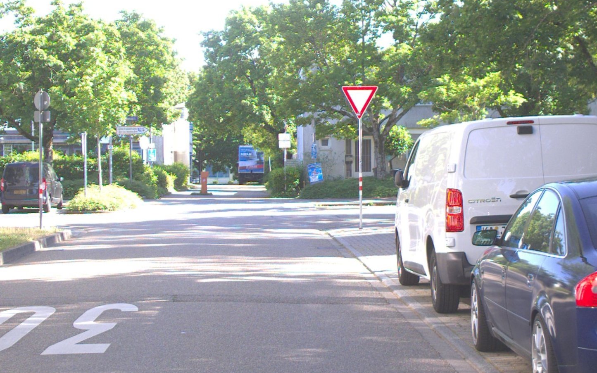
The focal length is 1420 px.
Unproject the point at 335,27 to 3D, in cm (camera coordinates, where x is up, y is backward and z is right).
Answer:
(652, -5851, 151)

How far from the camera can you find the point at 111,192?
49.7 meters

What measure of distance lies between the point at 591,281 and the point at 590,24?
2701 centimetres

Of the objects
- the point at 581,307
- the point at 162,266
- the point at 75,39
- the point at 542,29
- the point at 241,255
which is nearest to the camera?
the point at 581,307

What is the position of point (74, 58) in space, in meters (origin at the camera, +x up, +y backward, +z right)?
(5.12, -56.92, -9.01)

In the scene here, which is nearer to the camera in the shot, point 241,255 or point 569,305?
point 569,305

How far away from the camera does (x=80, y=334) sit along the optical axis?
1267cm

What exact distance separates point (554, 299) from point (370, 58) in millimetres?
51002

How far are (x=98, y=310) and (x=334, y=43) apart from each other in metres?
44.5

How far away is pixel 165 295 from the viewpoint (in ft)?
53.1

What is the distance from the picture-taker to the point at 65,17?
55564mm

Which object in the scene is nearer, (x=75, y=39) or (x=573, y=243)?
(x=573, y=243)

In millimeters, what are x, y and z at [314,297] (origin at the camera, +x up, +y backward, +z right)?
(-1264, -16222, 184)

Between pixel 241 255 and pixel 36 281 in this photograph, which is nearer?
pixel 36 281

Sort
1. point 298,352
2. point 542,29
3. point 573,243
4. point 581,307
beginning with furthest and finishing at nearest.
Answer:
1. point 542,29
2. point 298,352
3. point 573,243
4. point 581,307

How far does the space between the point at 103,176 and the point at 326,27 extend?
37.4ft

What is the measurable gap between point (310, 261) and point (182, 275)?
10.8ft

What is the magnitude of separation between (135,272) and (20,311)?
15.7ft

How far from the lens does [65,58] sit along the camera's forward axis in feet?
179

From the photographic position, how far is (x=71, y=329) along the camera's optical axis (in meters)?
13.1

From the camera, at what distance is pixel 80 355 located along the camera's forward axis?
1133 centimetres

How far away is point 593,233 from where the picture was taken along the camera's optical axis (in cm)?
849

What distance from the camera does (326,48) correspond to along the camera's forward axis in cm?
6016
